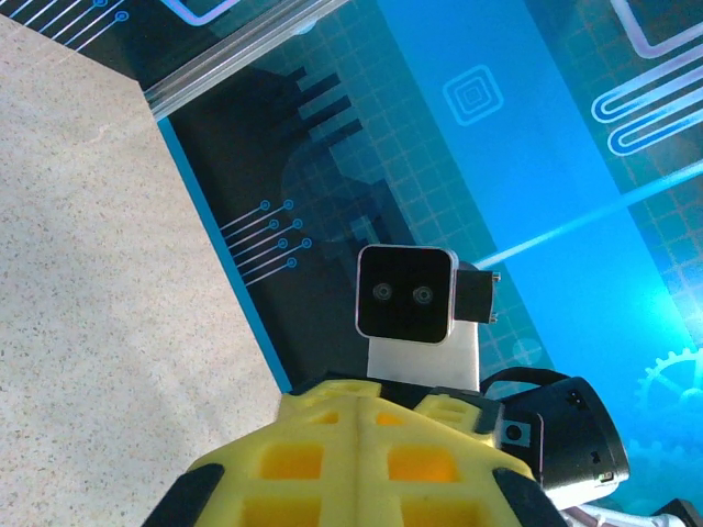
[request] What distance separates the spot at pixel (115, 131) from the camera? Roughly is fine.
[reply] Around 23 inches.
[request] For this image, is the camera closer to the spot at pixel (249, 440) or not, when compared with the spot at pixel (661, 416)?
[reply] Yep.
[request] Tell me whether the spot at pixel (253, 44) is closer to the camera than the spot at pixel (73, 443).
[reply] Nope.
